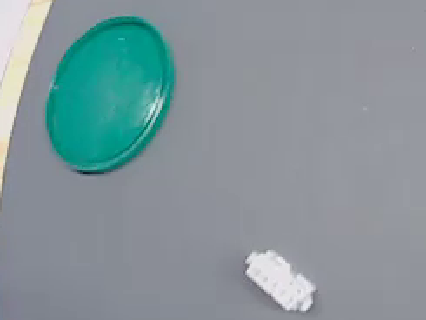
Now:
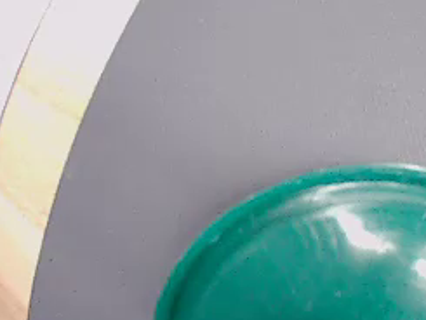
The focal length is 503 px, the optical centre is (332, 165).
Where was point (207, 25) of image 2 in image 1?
[63, 20]
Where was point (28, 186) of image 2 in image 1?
[14, 95]
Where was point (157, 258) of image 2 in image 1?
[53, 87]
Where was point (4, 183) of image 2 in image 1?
[5, 101]
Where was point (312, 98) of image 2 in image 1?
[88, 24]
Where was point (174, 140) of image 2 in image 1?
[56, 52]
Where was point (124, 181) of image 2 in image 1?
[44, 72]
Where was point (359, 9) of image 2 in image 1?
out of view
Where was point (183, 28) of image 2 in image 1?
[57, 24]
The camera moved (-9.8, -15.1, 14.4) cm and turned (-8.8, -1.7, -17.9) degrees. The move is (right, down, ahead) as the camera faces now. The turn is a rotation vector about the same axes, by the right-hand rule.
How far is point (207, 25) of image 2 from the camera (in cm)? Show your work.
In image 1: (63, 20)
Lens distortion: too large to triangulate
Estimated depth ≈ 9.4 cm
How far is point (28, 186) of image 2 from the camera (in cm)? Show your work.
In image 1: (14, 95)
Lens distortion: too large to triangulate
Estimated depth ≈ 9.8 cm
